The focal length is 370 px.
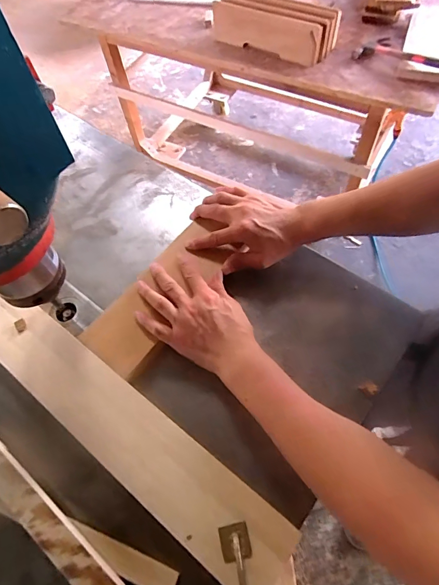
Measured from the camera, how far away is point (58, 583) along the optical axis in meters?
0.418

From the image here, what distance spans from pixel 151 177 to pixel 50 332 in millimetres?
318

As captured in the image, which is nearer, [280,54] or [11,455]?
[11,455]

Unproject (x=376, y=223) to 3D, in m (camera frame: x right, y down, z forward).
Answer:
(0.203, -0.089, 0.486)

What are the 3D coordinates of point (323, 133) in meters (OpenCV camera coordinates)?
(0.559, -0.862, 2.012)

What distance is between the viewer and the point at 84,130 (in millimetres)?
723

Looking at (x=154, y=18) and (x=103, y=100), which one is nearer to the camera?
(x=154, y=18)

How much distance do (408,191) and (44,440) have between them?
21.20 inches

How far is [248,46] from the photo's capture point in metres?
1.055

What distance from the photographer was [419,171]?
47.3 cm

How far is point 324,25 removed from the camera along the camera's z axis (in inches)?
36.47

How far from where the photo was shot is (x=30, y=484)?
1.331 ft

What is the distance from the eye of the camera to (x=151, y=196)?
62.5 cm

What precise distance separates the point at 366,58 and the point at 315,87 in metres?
0.157

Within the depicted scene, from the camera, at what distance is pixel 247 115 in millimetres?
2135

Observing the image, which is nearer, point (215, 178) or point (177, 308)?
point (177, 308)

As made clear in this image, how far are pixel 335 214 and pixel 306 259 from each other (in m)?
0.083

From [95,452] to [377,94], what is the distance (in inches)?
39.73

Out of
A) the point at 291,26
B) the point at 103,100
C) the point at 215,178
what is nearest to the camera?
the point at 291,26

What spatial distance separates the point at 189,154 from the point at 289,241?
67.97 inches

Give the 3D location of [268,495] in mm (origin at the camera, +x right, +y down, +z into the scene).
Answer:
(51, 213, 399)

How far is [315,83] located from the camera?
38.27 inches

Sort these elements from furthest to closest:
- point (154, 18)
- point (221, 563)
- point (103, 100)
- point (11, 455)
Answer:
point (103, 100)
point (154, 18)
point (11, 455)
point (221, 563)
